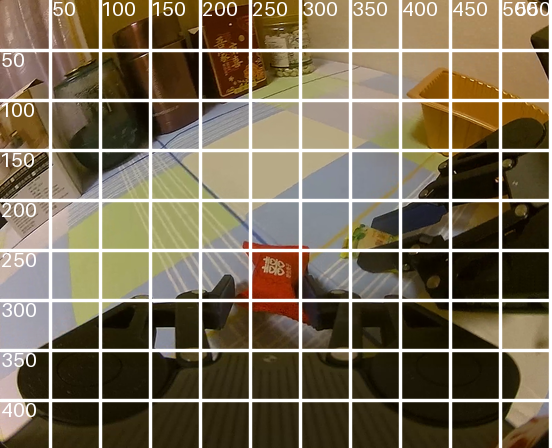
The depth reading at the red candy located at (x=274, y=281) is 0.14 m.
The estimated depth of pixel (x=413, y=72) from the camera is 0.40 m.
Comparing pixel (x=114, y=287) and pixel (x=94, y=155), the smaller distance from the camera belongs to pixel (x=114, y=287).
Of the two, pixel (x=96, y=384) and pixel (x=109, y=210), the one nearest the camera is pixel (x=96, y=384).
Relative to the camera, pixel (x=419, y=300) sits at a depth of 0.14 m.
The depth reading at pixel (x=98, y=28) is 0.27 m.
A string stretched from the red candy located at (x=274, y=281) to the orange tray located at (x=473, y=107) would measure 0.40 m.
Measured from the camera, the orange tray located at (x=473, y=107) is 0.28 m away.
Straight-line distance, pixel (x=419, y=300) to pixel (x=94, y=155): 0.42 m.
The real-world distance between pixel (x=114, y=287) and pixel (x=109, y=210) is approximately 0.12 m.
